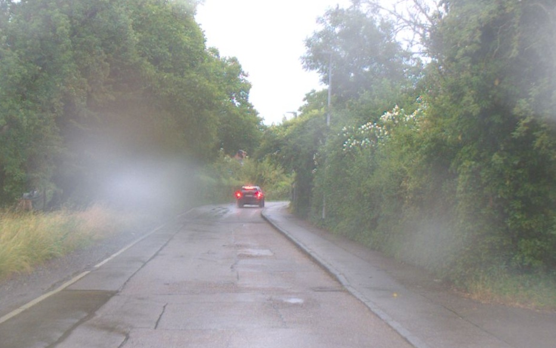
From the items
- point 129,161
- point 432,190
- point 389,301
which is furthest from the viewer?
point 129,161

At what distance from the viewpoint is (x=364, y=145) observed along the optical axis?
1041 inches

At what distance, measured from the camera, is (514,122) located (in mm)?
14801

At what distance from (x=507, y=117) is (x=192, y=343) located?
6.50 meters

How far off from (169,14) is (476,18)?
31.0 meters

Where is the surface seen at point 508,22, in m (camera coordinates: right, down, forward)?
(3.37, -2.10, 14.21)

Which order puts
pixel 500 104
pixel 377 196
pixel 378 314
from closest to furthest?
pixel 378 314
pixel 500 104
pixel 377 196

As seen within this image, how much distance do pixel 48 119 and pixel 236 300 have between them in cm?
2130

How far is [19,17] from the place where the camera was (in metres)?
27.3

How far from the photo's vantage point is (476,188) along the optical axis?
15.0 meters

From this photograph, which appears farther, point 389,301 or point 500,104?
point 500,104

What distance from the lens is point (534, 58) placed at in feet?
46.5

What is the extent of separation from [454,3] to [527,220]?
3300 mm

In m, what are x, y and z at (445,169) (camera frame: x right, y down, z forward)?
(2.88, -0.07, 16.67)

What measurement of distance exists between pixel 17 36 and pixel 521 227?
18.0m

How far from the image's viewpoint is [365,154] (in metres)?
25.9

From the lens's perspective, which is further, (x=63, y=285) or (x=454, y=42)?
(x=63, y=285)

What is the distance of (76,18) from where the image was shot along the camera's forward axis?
92.1 ft

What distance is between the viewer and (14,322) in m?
11.4

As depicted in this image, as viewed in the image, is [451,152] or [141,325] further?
[451,152]

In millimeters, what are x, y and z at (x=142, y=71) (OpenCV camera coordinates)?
(-5553, -4019, 39464)

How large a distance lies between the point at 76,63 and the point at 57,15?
261 centimetres

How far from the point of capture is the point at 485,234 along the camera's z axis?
15.1 metres
